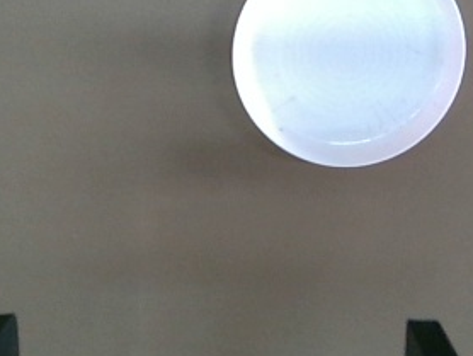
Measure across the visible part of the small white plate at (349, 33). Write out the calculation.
Physical span ≈ 18.5 cm
Opposite edges: (233, 51), (465, 51)
Span in the image = 465 − 233 = 232 px
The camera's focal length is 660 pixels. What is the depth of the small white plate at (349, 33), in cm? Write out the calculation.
Depth = focal length × physical span / span in the image = 660 × 18.5 / 232 = 52.6 cm
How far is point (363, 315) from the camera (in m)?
0.604
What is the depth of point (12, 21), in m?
0.533
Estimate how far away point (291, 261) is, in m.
0.590
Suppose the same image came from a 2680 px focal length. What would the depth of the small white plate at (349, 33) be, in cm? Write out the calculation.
Depth = focal length × physical span / span in the image = 2680 × 18.5 / 232 = 213.7 cm
